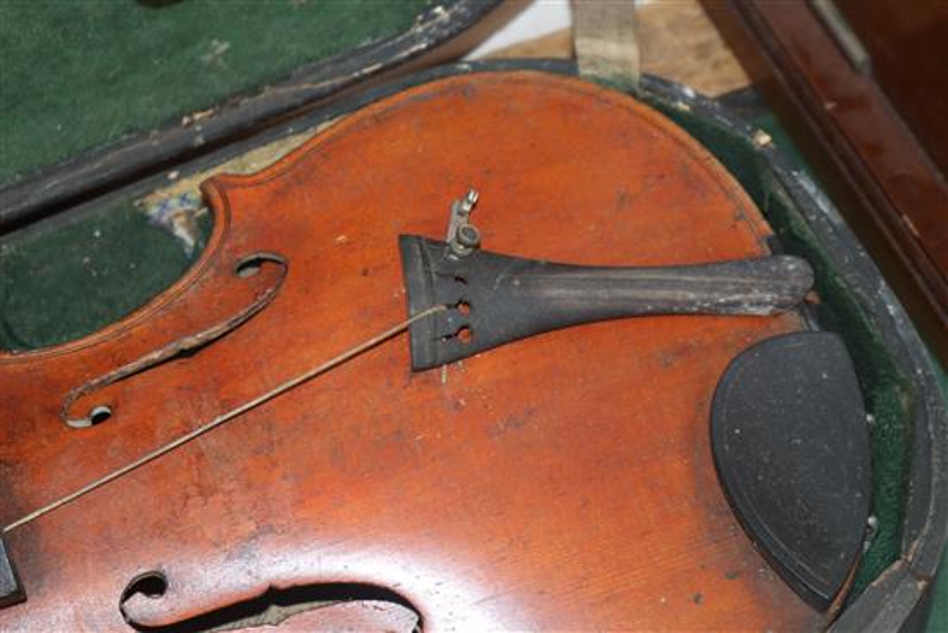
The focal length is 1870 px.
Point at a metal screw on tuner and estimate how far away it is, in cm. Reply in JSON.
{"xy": [462, 228], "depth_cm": 52.0}
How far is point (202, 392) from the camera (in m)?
0.525
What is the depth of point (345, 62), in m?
0.606
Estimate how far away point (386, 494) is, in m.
0.516
